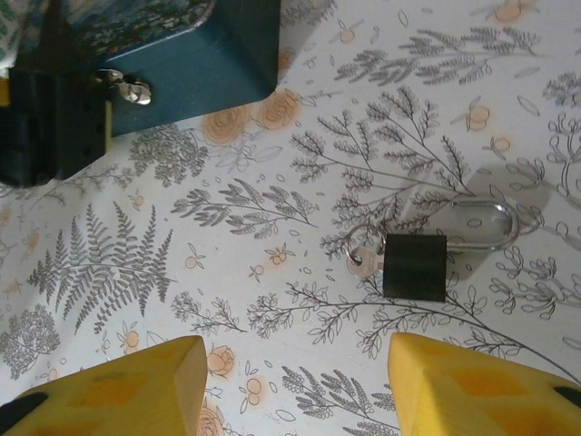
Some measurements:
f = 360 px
Tell me the distance from the viewpoint to pixel (x=445, y=212). (Unit: mm) Roughly is fine. Write numbers in words.
Answer: one hundred seventy-seven millimetres
Quick one: depth of the padlock at pixel (x=415, y=266)? (Unit: mm) Roughly is fine. Write numbers in words.
Answer: one hundred sixty-two millimetres
From the camera, how far is the key at pixel (x=363, y=259)? (Unit: mm) Roughly is fine. Write numbers in words.
Answer: one hundred eighty-seven millimetres
Would you say pixel (x=167, y=20) lies more than 390 millimetres from where the camera is?
Answer: no
Does the camera see pixel (x=418, y=276) from a shorter distance than pixel (x=454, y=401)?
Answer: no
